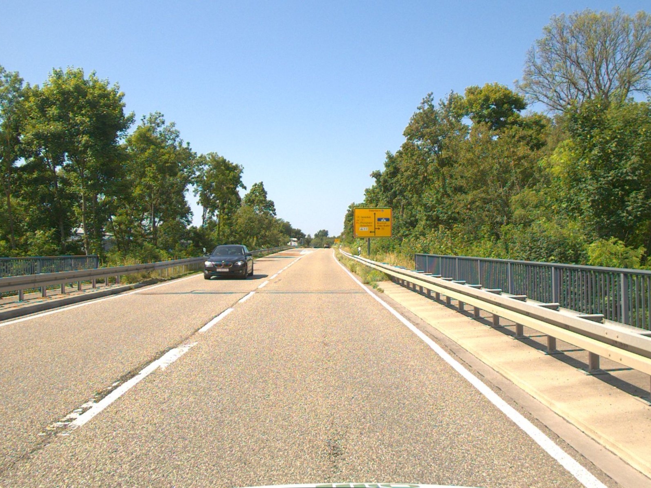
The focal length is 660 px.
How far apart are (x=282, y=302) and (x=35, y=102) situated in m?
25.8

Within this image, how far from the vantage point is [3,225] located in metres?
39.7

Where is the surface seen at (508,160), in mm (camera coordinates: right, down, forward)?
(9904, -4326, 35407)

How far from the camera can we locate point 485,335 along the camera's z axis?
991 centimetres

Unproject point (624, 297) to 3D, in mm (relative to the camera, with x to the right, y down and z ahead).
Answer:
(3904, 663, 8532)

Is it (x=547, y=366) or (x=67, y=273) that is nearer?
(x=547, y=366)

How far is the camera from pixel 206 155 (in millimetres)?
74828

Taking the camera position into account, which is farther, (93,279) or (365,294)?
(93,279)

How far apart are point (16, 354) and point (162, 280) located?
1812cm

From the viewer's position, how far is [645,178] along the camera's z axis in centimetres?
2680

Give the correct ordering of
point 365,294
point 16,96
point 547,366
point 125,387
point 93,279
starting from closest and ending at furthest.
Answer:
point 125,387 → point 547,366 → point 365,294 → point 93,279 → point 16,96

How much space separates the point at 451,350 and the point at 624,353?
3499mm

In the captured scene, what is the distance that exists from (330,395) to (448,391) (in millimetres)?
1212

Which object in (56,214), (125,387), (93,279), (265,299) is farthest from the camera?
(56,214)

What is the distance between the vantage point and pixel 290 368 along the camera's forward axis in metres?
7.88

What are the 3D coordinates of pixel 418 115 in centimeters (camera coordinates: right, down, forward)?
(660, -866, 4623)

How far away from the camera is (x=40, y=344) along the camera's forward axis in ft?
31.5

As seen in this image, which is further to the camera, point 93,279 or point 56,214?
point 56,214

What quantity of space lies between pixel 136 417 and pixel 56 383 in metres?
1.80

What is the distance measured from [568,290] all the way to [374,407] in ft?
17.9

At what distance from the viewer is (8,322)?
40.4 ft

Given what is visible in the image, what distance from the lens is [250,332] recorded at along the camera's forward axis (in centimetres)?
1102

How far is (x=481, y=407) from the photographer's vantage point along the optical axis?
236 inches
